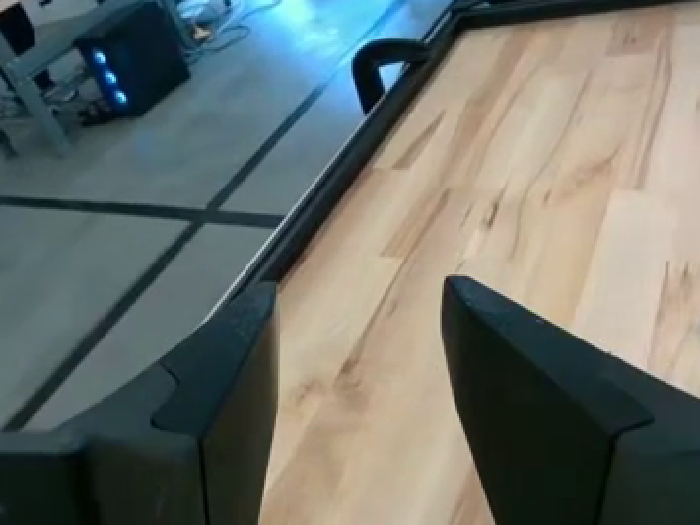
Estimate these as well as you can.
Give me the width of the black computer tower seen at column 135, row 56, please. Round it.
Around 51 centimeters across.
